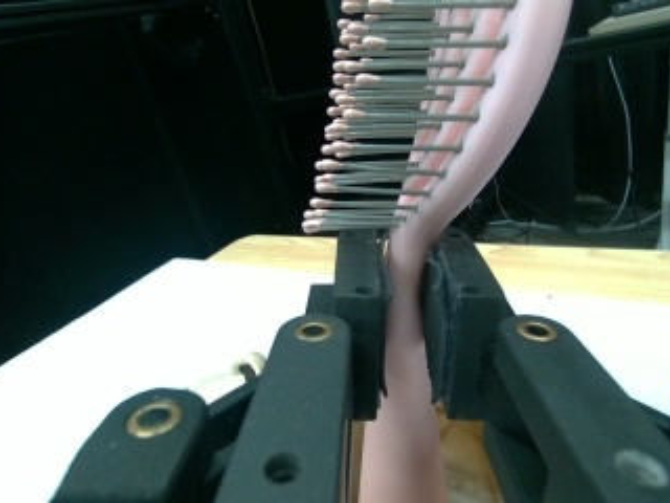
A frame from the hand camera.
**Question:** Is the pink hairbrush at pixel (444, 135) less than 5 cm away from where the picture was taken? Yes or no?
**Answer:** No.

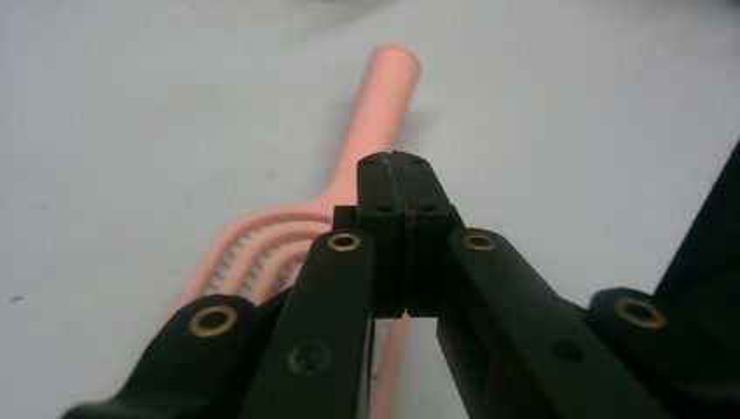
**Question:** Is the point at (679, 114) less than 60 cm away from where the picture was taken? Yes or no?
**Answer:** Yes.

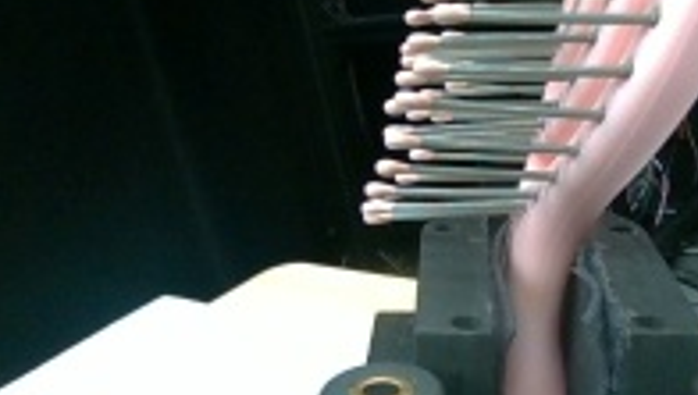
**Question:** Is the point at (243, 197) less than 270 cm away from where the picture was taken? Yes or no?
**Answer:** Yes.

